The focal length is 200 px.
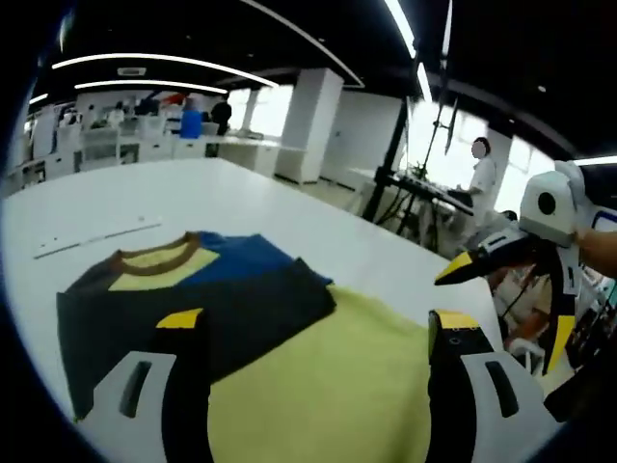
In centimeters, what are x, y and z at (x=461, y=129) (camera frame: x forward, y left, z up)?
(310.6, -297.5, 199.6)

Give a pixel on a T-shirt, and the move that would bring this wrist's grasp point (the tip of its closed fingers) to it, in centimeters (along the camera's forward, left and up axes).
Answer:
(318, 386), offset (0.5, -0.4, -7.9)

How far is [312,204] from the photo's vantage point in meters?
0.560

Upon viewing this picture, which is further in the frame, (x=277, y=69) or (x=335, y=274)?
(x=277, y=69)

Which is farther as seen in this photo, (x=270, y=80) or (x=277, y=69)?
(x=270, y=80)

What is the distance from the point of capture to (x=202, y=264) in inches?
8.78

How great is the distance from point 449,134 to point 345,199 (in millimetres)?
2823

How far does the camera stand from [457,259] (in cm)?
18.6

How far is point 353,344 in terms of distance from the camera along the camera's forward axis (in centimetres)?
17.9

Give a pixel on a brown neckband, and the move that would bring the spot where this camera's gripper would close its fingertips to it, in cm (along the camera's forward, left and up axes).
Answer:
(154, 258), offset (7.5, 20.6, 1.0)

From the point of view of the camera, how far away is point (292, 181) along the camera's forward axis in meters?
4.188

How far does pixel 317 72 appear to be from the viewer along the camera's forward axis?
3.491 m

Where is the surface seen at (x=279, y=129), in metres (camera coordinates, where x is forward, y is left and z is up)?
(4.730, 0.969, 2.448)

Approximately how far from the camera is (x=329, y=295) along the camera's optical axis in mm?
236

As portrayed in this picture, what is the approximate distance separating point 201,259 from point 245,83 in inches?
265.79

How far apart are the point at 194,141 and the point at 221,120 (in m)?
2.269

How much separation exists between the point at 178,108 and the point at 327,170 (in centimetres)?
450.5

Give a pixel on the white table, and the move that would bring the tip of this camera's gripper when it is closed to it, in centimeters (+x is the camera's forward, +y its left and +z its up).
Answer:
[241,193], offset (38.8, 19.8, 13.8)

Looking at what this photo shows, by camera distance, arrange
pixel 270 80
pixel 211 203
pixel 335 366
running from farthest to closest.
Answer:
pixel 270 80 → pixel 211 203 → pixel 335 366

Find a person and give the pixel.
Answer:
(479, 178)

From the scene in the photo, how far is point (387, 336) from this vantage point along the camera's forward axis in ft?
0.643
